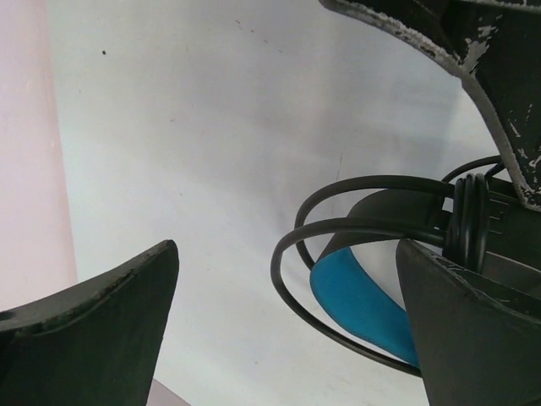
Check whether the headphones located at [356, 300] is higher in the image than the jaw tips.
no
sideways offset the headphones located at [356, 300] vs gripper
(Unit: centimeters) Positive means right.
5
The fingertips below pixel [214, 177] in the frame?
yes
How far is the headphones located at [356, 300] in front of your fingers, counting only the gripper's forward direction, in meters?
0.03
